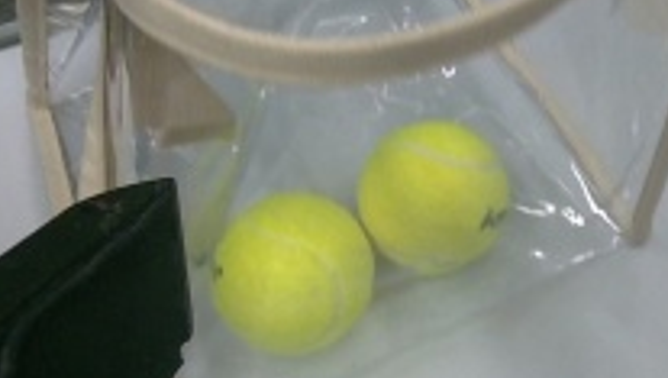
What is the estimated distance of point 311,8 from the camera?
1.370 ft

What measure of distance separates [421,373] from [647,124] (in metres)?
0.175

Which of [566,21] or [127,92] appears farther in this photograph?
[566,21]

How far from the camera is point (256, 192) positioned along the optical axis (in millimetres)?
366

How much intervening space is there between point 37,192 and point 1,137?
4.2 centimetres

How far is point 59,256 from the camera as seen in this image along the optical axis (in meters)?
0.075

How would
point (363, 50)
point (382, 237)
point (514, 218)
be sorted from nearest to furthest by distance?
1. point (363, 50)
2. point (382, 237)
3. point (514, 218)

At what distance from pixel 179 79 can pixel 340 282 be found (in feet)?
0.318

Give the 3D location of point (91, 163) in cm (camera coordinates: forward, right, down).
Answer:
(23.3, -7.2, -0.8)

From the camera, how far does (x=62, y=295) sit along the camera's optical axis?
70 mm

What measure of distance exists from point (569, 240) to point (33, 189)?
0.269 metres

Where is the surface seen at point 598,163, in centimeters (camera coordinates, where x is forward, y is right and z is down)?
(33.9, 13.4, -1.3)

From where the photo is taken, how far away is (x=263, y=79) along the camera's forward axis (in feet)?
0.454

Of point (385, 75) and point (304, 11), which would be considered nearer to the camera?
point (385, 75)

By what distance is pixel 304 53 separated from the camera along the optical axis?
0.437ft

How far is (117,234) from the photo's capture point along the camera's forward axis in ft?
0.264

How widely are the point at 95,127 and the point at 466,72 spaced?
21.5cm

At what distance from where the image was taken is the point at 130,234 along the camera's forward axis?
8.1cm

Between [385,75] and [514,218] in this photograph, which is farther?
[514,218]

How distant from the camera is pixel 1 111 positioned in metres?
0.411

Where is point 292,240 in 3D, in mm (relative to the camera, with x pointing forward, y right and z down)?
(278, -14, 20)

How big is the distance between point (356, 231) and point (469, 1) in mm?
182

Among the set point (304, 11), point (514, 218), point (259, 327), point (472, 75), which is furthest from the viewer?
point (304, 11)
